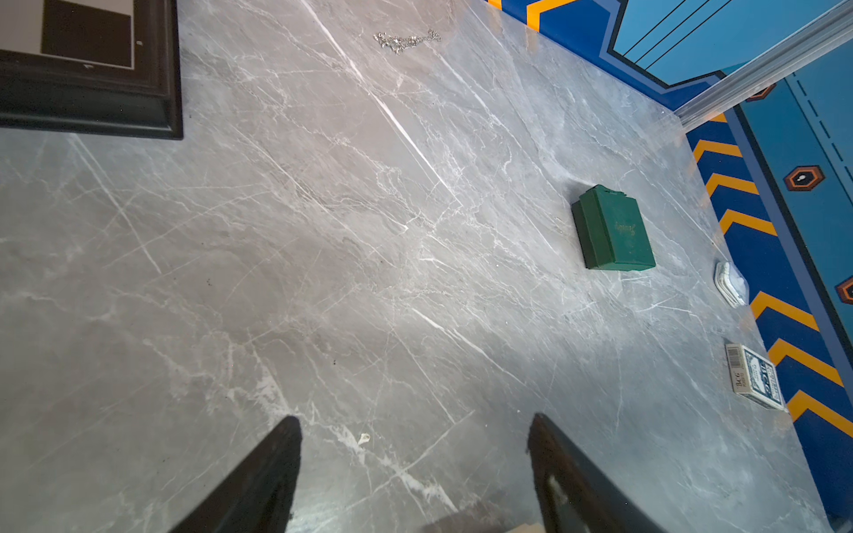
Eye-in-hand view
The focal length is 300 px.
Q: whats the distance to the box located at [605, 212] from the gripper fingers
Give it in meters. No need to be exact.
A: 0.35 m
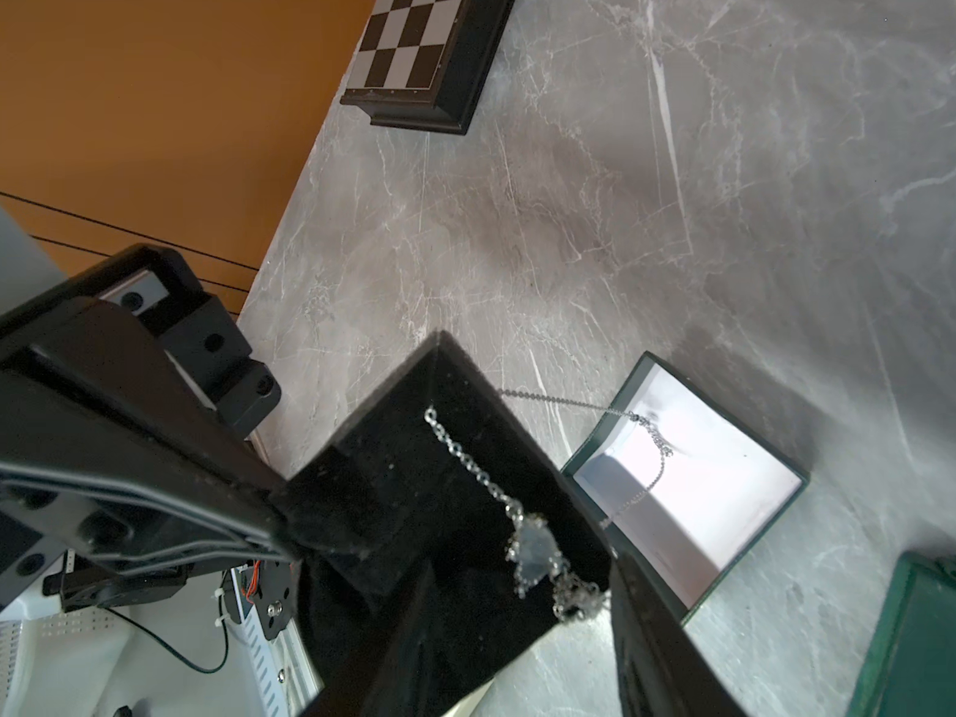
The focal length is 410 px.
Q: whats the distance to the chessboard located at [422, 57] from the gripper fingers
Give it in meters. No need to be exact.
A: 0.38 m
